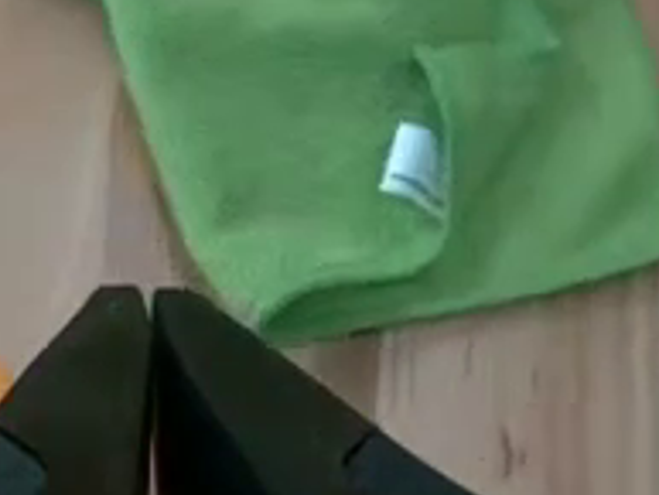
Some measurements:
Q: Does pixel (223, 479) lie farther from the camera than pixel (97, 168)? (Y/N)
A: N.
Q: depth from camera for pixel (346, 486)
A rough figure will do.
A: 3 in.
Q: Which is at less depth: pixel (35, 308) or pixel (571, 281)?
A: Pixel (35, 308).
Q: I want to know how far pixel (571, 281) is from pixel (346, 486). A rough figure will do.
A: 11 in.
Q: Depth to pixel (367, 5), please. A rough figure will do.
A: 14 in.
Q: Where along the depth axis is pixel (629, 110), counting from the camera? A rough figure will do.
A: 14 in.
